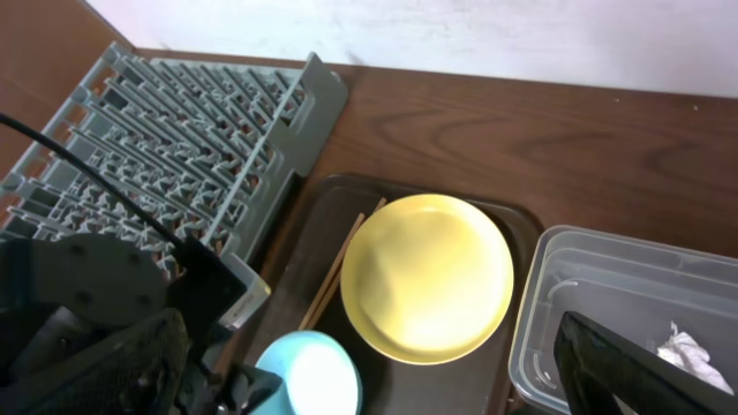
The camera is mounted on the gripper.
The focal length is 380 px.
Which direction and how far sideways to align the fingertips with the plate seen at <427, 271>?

Seen from the wrist camera, the plate seen at <427, 271> is offset from the fingertips by 6.6 cm right.

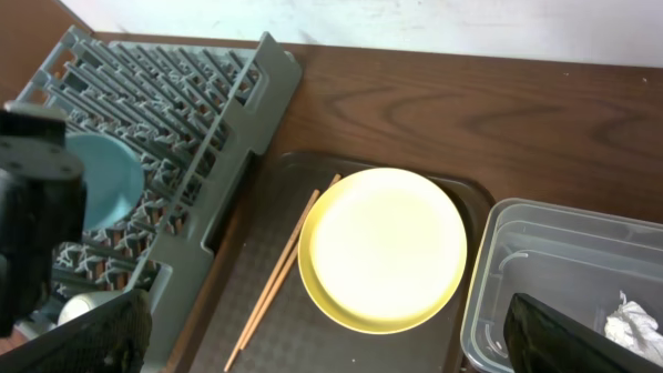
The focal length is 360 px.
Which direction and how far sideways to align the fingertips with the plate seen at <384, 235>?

Seen from the wrist camera, the plate seen at <384, 235> is offset from the fingertips by 6.8 cm right.

